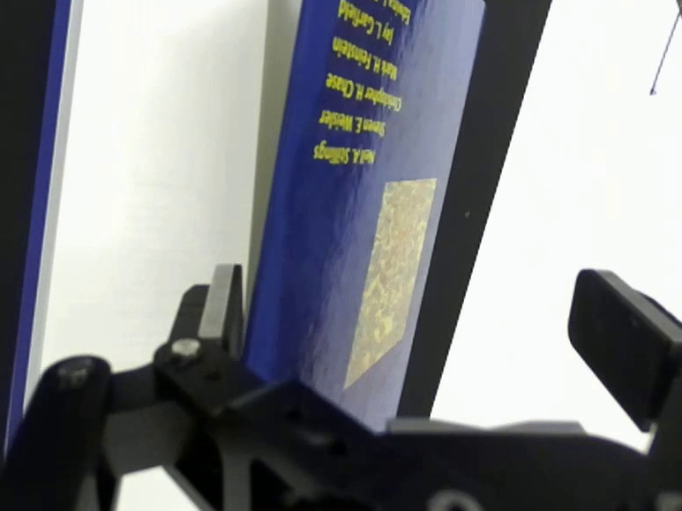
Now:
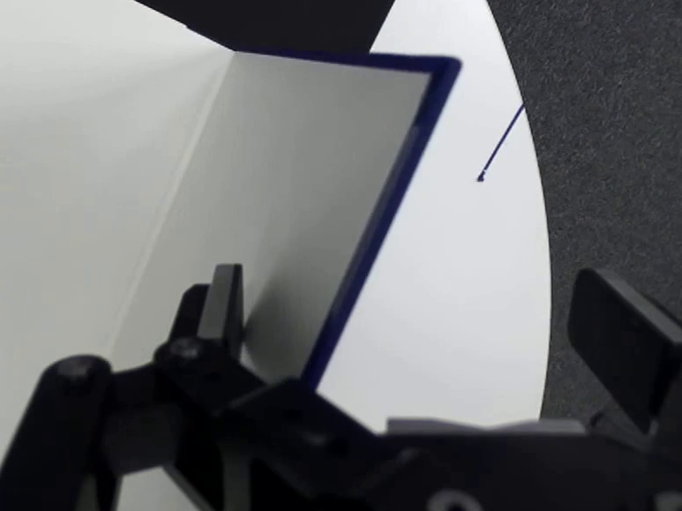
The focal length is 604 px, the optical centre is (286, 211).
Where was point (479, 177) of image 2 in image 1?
[651, 90]
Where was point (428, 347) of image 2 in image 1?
[627, 271]
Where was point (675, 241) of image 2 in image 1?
out of view
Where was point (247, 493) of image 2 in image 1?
on the gripper
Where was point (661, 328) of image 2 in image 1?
on the gripper
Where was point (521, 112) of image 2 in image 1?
[680, 23]
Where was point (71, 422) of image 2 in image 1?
on the gripper
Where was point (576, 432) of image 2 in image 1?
on the gripper
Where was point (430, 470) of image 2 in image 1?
on the gripper
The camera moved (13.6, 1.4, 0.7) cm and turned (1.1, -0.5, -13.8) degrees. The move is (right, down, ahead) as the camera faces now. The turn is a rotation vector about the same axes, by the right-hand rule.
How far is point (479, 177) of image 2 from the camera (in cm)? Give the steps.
In image 1: (651, 90)
Lens distortion: small
Without the rotation = (651, 90) rotated by (-1.1, 0.5, 13.8) degrees = (674, 193)
Shift in x = 674 - 479 = 195 px
Pixels from centre = 674 - 286 = 388 px
Depth = (focal length * move right - pixels from centre * move ahead) / shift = (604 * 13.6 - 388 * 0.7) / 195 = (8214.4 - 271.6) / 195 = 7942.8 / 195 = 40.7 cm
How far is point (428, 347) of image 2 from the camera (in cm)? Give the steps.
In image 1: (627, 271)
Lens distortion: small
Without the rotation = (627, 271) rotated by (-1.1, 0.5, 13.8) degrees = (609, 364)
Shift in x = 609 - 428 = 181 px
Pixels from centre = 609 - 286 = 323 px
Depth = (focal length * move right - pixels from centre * move ahead) / shift = (604 * 13.6 - 323 * 0.7) / 181 = (8214.4 - 226.1) / 181 = 7988.3 / 181 = 44.1 cm
